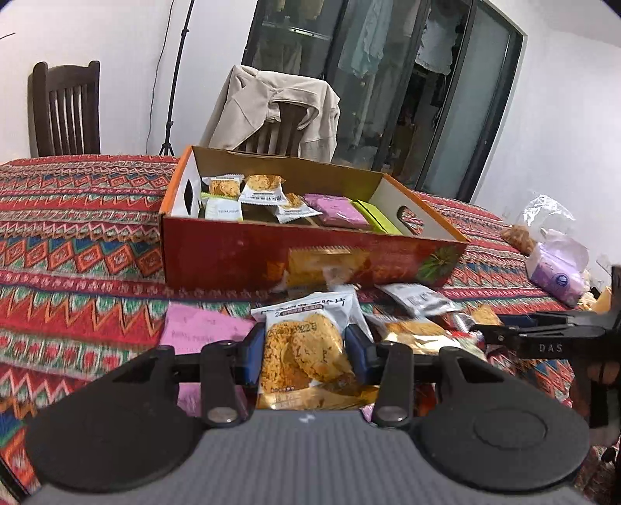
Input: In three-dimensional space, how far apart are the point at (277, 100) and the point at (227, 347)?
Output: Approximately 1165 mm
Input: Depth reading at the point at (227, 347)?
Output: Approximately 100 mm
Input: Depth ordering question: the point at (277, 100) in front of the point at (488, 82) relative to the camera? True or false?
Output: True
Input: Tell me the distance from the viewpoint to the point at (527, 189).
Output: Approximately 2076 mm
